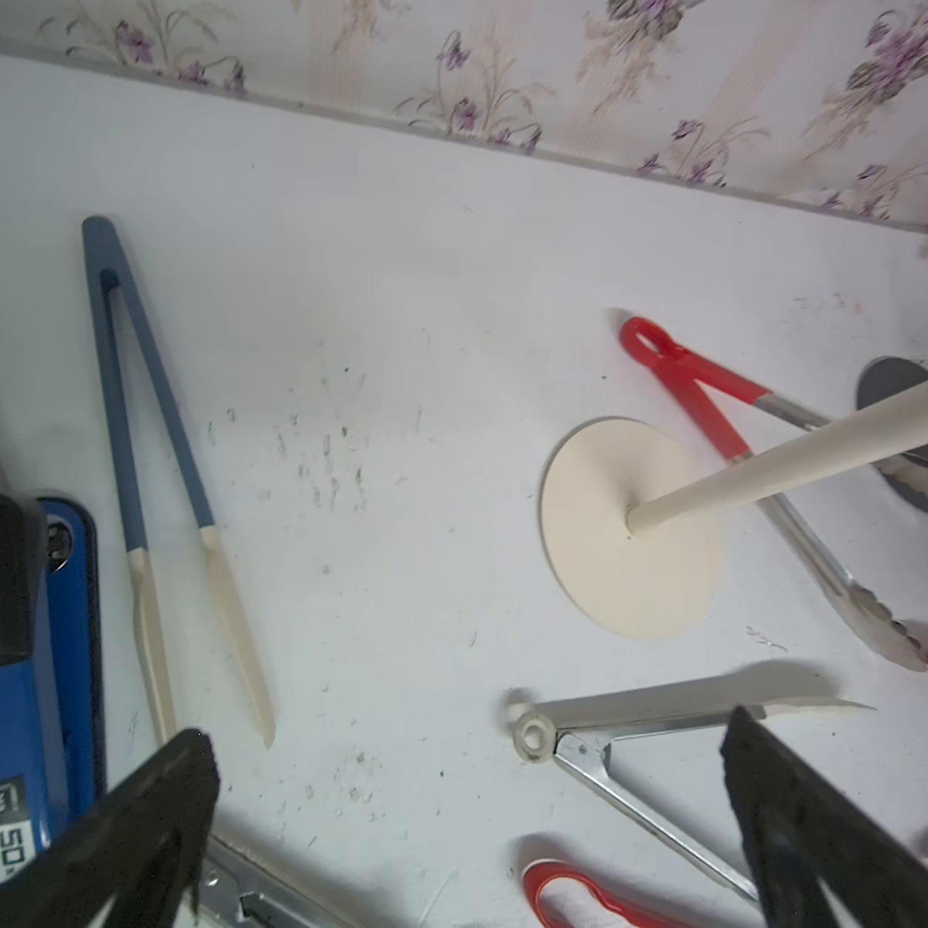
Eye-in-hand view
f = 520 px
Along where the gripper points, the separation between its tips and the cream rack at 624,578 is 0.205 m.
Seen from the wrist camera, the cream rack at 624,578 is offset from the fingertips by 0.098 m to the right.
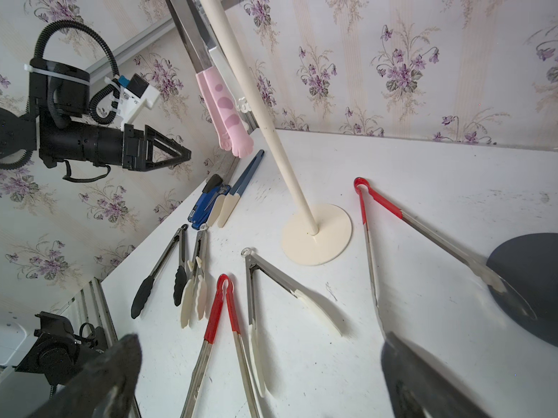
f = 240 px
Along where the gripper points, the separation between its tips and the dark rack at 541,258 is 0.181 m.
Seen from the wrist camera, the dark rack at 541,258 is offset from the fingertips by 0.349 m to the right.
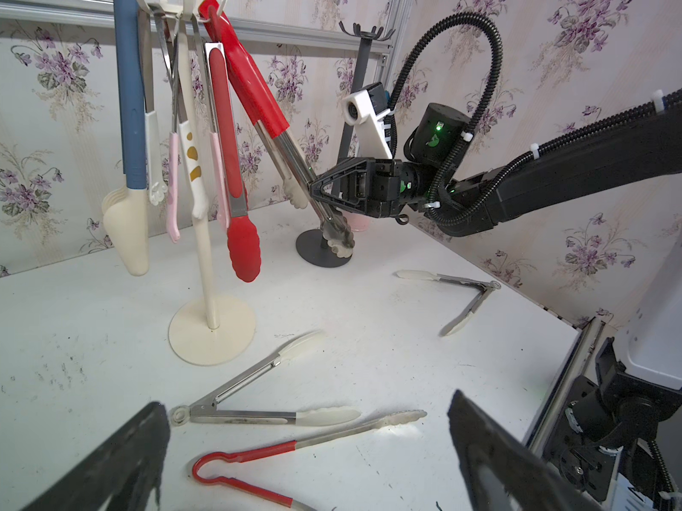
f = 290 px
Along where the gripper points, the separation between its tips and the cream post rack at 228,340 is 0.295 m.
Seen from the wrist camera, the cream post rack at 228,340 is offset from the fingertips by 0.133 m to the left.
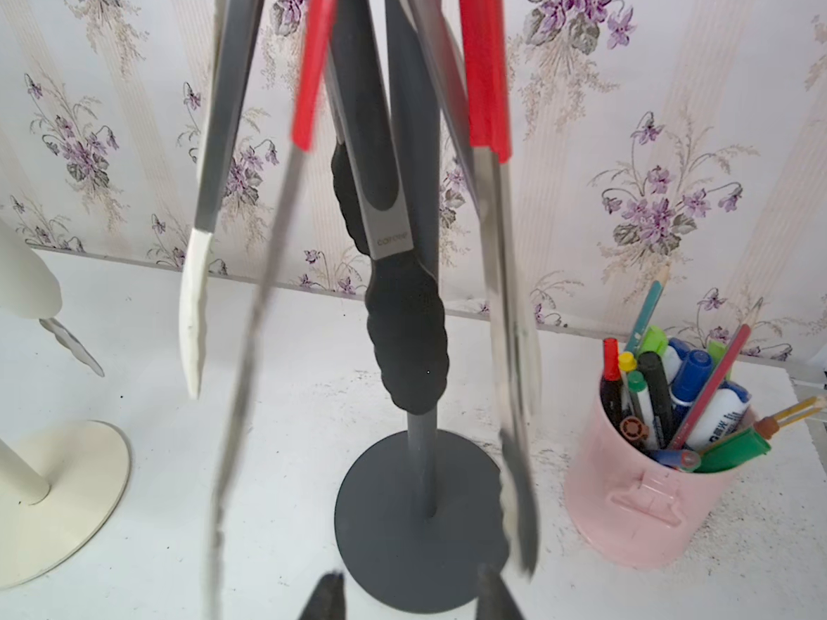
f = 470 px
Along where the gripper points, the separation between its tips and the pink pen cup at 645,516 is 0.153 m.
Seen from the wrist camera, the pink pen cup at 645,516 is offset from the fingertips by 0.147 m to the right.
